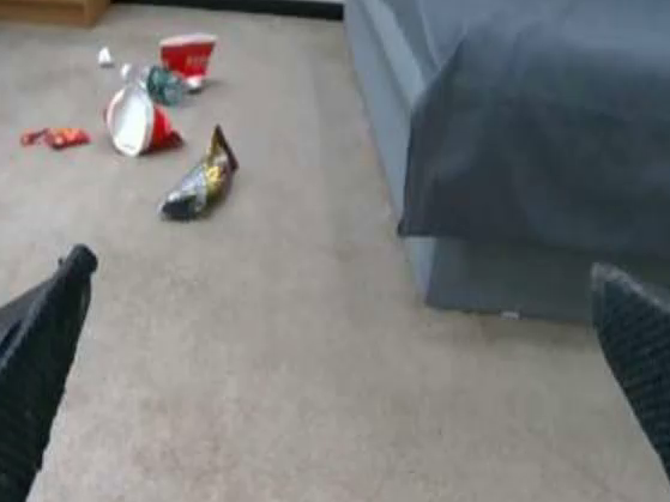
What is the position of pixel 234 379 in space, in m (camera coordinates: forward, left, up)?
(0.648, 0.114, -0.109)

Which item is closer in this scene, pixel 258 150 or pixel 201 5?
pixel 258 150

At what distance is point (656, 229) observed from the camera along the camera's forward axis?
704 mm

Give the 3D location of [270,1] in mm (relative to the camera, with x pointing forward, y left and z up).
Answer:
(2006, 224, 637)

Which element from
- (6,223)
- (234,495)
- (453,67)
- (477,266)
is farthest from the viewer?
(6,223)

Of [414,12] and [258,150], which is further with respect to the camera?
[258,150]

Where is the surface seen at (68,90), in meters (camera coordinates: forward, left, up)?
(1.294, 0.604, 0.274)

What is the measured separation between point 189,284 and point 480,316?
15.39 inches

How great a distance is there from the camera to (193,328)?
0.712m

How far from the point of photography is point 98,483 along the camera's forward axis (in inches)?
20.22

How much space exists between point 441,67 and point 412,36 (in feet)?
0.566

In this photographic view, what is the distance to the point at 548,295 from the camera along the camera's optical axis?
0.774 metres

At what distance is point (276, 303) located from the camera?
2.527ft

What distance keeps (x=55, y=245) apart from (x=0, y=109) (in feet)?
1.666

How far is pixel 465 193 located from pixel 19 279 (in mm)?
584

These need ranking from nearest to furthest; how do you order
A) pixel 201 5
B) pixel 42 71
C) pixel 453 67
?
pixel 453 67 < pixel 42 71 < pixel 201 5

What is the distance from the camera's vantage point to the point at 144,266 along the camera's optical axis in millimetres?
804

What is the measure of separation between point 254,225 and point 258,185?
0.129 meters

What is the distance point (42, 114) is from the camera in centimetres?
118.3

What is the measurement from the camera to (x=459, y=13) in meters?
0.694

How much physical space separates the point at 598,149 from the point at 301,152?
61.2cm

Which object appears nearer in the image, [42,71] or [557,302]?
[557,302]

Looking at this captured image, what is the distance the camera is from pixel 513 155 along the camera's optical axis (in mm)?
670
